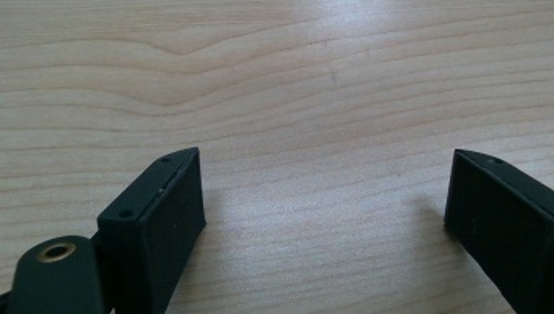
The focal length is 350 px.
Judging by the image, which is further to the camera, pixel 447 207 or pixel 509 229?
pixel 447 207

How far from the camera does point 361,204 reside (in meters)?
0.107

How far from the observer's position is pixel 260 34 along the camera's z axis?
14.3cm

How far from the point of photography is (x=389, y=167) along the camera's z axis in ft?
0.368

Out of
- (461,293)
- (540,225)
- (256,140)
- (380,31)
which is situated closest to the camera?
(540,225)

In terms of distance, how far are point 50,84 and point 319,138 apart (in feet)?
0.341

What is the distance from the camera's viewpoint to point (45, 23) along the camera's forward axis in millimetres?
151

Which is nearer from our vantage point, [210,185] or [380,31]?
[210,185]

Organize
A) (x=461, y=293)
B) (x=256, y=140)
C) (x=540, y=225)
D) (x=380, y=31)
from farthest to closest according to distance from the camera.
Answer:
(x=380, y=31), (x=256, y=140), (x=461, y=293), (x=540, y=225)

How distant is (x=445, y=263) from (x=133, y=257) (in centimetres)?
8.2

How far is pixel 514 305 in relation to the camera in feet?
0.222

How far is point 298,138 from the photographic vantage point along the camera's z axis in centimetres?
11.9

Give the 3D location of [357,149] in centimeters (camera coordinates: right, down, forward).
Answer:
(2.7, -0.2, 11.6)

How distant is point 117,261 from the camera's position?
6.5 centimetres

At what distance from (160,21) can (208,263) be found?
0.105 metres

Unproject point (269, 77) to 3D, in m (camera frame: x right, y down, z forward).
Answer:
(-0.003, -0.030, 0.132)

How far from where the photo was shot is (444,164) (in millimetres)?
112

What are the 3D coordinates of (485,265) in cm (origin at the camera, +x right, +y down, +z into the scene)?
(4.7, 2.4, 7.6)

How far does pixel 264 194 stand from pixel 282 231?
13 millimetres

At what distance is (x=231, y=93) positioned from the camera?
129 millimetres

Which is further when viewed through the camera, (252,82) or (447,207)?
(252,82)

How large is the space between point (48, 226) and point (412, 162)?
11.5 cm

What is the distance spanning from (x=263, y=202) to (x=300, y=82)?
0.161ft
